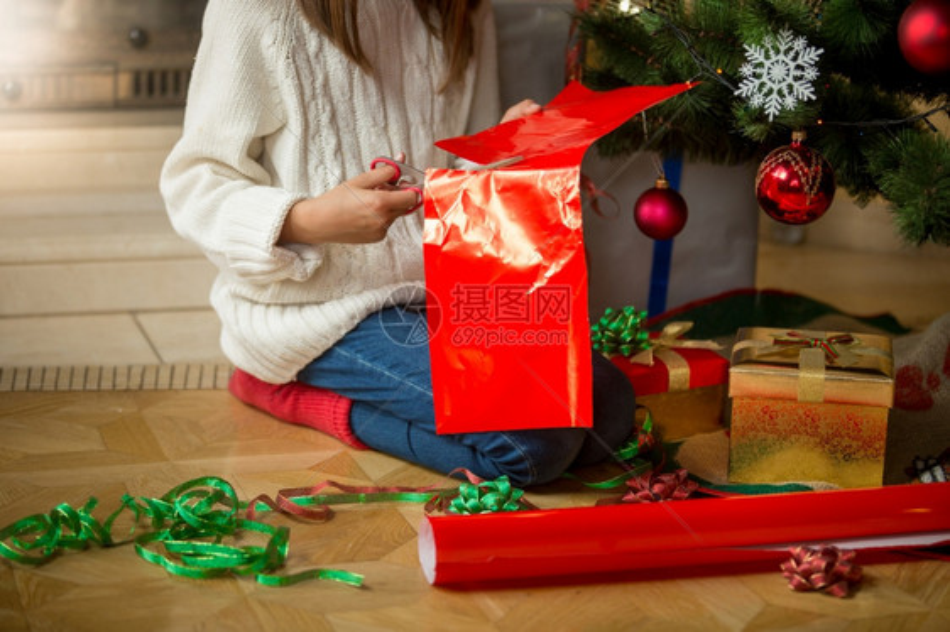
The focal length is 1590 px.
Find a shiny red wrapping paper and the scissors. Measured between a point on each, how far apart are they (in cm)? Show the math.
Shiny red wrapping paper: pixel (518, 266), depth ≈ 176.4 cm
Scissors: pixel (420, 176), depth ≈ 199.8 cm
Gap in the image plane ≈ 16.7 cm
Depth gap = 199.8 - 176.4 = 23.4 cm
Distance = √(gap in the image plane² + depth gap²) = √(16.7² + 23.4²) = 28.7 cm
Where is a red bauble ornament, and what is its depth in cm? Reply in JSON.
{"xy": [795, 183], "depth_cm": 183.6}
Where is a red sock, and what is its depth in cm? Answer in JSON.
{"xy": [298, 404], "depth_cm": 212.1}
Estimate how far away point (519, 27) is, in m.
2.27
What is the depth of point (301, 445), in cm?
207.5
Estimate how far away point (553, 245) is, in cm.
175.2
